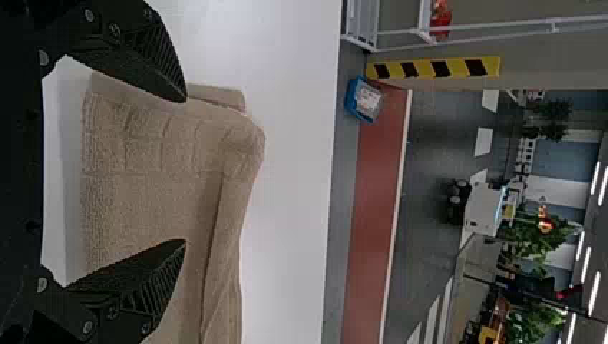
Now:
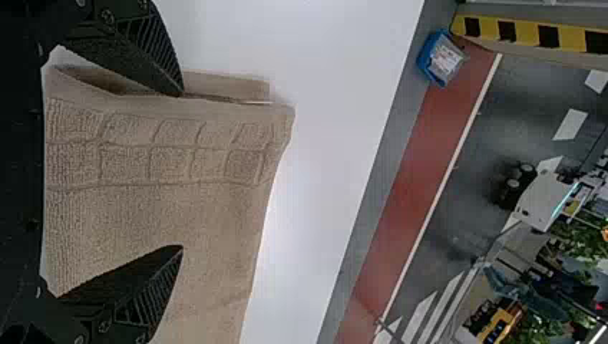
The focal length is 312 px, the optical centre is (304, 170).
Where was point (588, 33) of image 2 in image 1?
[467, 61]
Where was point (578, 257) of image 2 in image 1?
[529, 255]
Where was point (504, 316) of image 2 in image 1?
[488, 333]
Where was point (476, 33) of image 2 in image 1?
[386, 75]
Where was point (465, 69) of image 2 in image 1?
[386, 105]
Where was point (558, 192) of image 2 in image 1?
[493, 198]
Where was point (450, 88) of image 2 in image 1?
[378, 123]
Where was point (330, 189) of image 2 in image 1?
[302, 188]
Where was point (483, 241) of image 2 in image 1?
[448, 261]
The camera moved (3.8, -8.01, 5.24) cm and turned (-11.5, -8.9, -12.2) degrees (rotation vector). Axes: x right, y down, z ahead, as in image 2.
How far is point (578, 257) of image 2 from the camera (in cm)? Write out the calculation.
Match in image 1: (529, 255)
Lens distortion: small
Without the rotation = (529, 255) rotated by (11.5, 8.9, 12.2) degrees = (578, 251)
Disparity in y = 251 - 257 = -6 px, too small to triangulate
Depth ≈ 665.3 cm
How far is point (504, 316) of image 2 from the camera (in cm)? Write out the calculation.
Match in image 1: (488, 333)
Lens distortion: small
Without the rotation = (488, 333) rotated by (11.5, 8.9, 12.2) degrees = (504, 311)
Disparity in y = 311 - 316 = -5 px, too small to triangulate
Depth ≈ 741.0 cm
